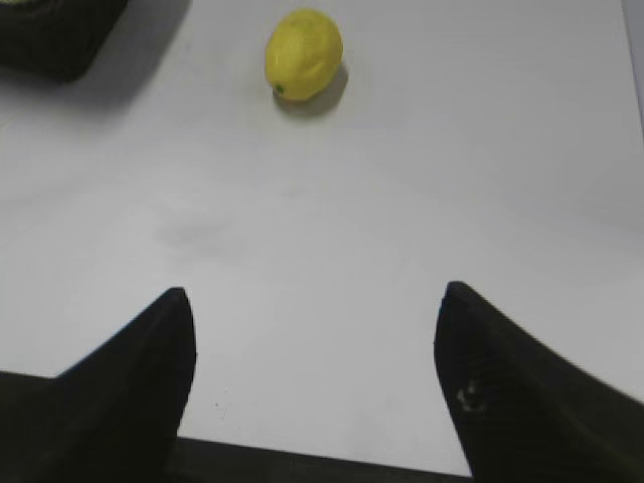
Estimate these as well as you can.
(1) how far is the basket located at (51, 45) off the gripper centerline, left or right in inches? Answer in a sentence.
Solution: The TCP must translate sideways to align with the basket located at (51, 45), by 7.8 inches left.
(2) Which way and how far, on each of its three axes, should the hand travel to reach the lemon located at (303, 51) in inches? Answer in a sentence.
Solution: For the tool tip to get to the lemon located at (303, 51), move it 0.3 inches left, 1.4 inches up and 12.3 inches forward.
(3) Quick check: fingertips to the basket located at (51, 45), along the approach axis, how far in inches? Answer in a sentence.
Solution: The fingertips would come level with the basket located at (51, 45) after a forward move of 12.0 inches.
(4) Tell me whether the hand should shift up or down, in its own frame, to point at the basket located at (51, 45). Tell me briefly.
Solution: Go up.
